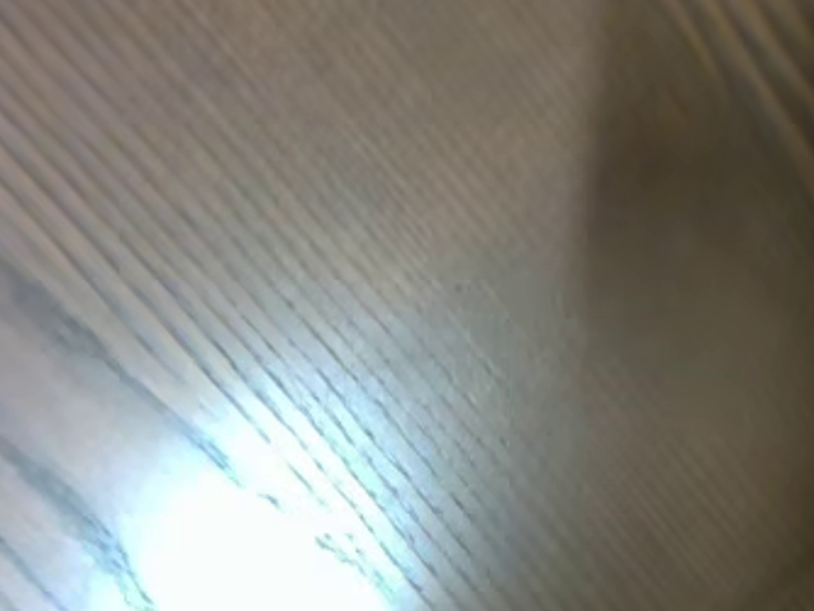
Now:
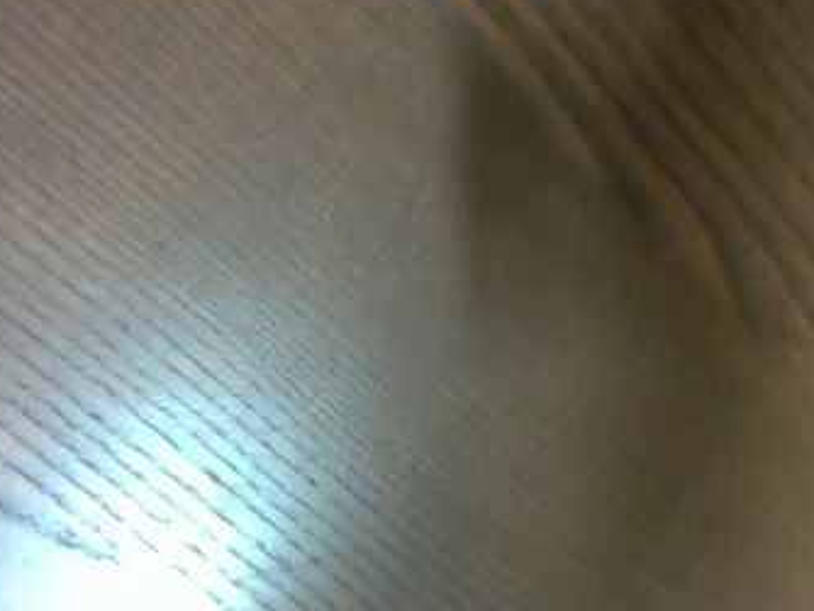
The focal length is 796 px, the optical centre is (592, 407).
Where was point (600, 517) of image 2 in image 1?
[805, 596]
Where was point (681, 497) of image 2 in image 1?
out of view
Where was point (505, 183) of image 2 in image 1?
[775, 269]
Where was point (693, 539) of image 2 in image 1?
out of view
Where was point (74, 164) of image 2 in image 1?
[401, 205]
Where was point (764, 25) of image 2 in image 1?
out of view
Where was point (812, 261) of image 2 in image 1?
out of view
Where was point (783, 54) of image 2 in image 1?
out of view
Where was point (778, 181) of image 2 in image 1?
out of view
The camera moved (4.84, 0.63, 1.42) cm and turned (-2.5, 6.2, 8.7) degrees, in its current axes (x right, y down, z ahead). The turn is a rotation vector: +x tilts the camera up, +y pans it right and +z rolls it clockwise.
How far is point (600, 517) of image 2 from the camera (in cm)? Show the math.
In image 1: (805, 596)
Lens distortion: small
Corrected for the turn = (805, 596) rotated by (2.5, -6.2, -8.7) degrees = (736, 529)
Parallax in x = 736 − 600 = 136 px
Pixels from centre = 736 − 592 = 144 px
Depth = (focal length × move right − pixels from centre × move ahead) / parallax = (796 × 4.84 − 144 × 1.42) / 136 = (3852.64 − 204.48) / 136 = 3648.16 / 136 = 26.8 cm
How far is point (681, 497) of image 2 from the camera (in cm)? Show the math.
In image 1: out of view, so can't triangulate
Depth ≈ 27.2 cm
